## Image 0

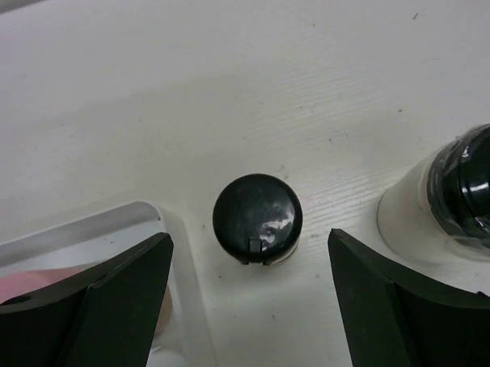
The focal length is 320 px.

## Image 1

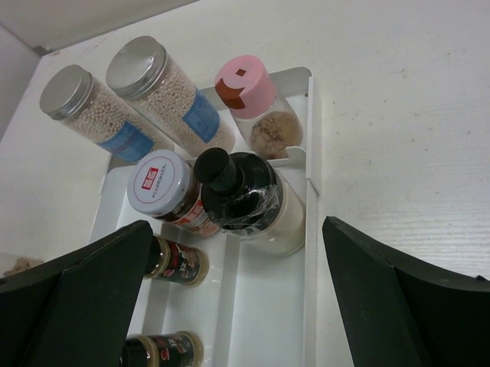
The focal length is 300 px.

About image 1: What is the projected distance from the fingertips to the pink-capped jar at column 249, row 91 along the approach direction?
13.8 cm
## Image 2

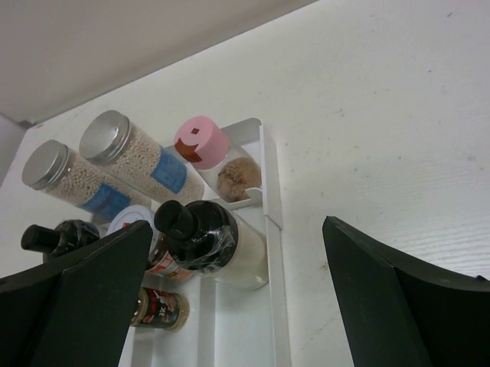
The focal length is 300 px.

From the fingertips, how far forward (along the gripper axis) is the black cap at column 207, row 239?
3.5 cm
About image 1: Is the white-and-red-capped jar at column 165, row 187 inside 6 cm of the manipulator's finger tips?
no
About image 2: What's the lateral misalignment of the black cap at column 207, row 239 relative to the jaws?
left 2.4 cm
